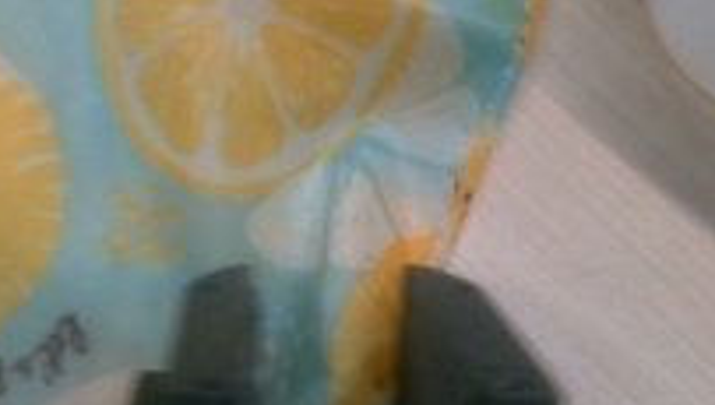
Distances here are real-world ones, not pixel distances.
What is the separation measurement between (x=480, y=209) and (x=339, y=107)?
2.6 cm

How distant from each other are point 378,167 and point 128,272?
0.039 m

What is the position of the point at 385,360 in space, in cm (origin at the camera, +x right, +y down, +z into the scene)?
(0.3, 2.0, 9.8)

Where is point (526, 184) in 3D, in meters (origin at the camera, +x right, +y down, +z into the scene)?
(0.027, -0.003, 0.132)

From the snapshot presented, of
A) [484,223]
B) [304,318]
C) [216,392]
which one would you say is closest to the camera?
[216,392]

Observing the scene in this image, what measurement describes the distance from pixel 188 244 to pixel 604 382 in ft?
0.222

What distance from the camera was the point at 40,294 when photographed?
0.321ft

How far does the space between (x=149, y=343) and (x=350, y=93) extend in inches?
1.90

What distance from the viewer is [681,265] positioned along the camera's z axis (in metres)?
0.129

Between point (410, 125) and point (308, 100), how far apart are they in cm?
1.6

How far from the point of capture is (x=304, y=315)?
3.92 inches

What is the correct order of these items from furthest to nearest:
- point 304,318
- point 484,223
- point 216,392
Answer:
1. point 484,223
2. point 304,318
3. point 216,392

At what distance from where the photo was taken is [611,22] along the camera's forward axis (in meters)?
0.144

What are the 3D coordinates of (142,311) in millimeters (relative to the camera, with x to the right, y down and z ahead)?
(-29, 15, 102)

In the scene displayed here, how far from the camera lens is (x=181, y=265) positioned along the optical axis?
0.348ft

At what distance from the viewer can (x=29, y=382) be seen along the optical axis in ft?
0.311

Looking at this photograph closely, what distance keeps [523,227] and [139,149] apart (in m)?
0.063

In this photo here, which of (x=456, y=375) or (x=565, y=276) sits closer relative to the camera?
(x=456, y=375)

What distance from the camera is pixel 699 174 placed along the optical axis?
135 millimetres

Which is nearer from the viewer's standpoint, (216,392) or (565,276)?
(216,392)

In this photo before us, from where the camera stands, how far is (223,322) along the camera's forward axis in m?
0.086

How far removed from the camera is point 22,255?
9.8 cm

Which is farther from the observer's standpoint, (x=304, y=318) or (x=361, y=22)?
(x=361, y=22)
